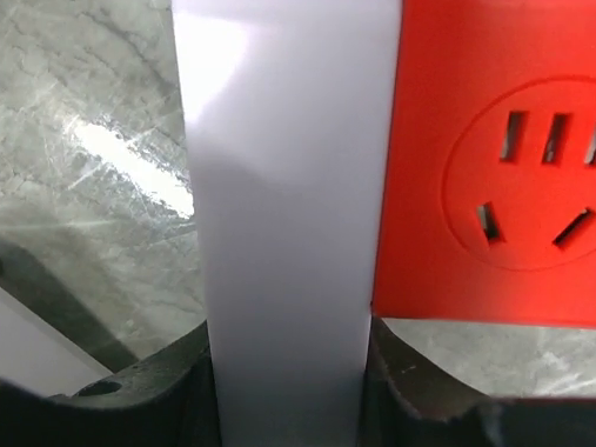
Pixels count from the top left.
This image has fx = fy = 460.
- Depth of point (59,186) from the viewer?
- 0.137m
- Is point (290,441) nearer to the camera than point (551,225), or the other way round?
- point (551,225)
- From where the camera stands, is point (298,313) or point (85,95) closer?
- point (298,313)
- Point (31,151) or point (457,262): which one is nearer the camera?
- point (457,262)
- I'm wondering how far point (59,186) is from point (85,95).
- 0.028m
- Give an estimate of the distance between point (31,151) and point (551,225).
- 0.133m
